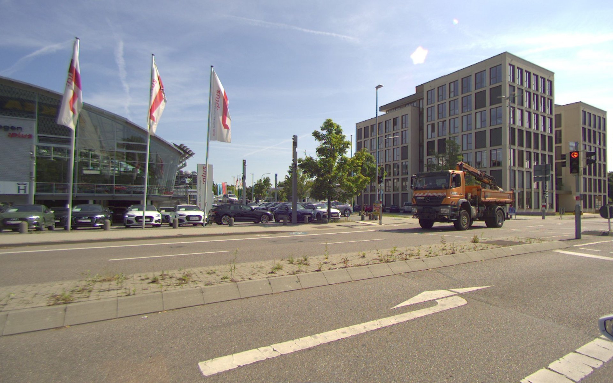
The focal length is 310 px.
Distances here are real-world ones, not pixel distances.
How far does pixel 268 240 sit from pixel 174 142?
2707 centimetres

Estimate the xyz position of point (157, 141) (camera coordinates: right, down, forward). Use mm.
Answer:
(-15922, -5251, 33137)

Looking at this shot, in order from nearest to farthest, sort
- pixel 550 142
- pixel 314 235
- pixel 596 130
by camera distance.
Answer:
1. pixel 314 235
2. pixel 550 142
3. pixel 596 130

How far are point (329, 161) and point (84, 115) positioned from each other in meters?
27.5

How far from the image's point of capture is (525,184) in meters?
57.1

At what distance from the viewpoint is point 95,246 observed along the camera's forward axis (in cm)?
993

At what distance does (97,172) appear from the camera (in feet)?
196

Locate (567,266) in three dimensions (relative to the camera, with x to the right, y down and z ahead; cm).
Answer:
(549, 148, 666)

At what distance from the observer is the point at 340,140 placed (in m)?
20.1

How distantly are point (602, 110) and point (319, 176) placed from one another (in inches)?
3542

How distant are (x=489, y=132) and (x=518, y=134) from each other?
5.69 metres

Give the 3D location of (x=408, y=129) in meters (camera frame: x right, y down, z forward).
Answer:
(22.60, -13.99, 71.52)

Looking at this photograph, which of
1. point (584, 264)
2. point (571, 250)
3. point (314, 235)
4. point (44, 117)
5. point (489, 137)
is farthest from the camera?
point (489, 137)

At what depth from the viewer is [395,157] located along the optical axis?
75.1 metres

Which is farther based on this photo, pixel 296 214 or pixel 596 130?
pixel 596 130

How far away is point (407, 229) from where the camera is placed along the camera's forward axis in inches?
615

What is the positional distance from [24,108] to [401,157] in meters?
65.6

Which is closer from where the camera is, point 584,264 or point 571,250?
point 584,264

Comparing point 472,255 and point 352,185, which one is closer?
point 472,255

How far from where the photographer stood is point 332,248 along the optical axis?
8.84 metres

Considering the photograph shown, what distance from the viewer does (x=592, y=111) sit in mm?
72100

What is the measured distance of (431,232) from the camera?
13657 mm

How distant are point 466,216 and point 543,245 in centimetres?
785
